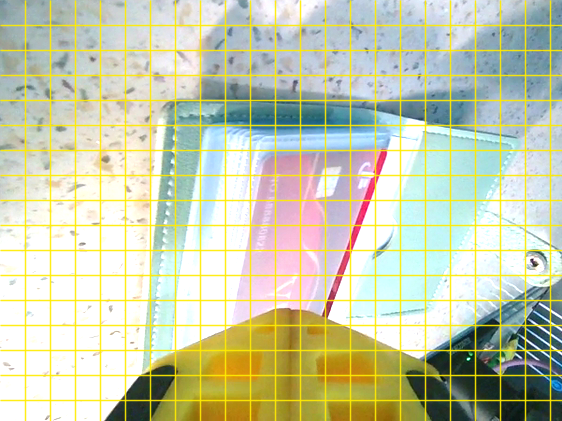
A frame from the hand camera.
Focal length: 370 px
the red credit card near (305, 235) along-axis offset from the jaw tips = 3.6 cm
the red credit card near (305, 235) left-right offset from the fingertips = right: 0.4 cm
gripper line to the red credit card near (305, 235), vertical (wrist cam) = up: 0.6 cm
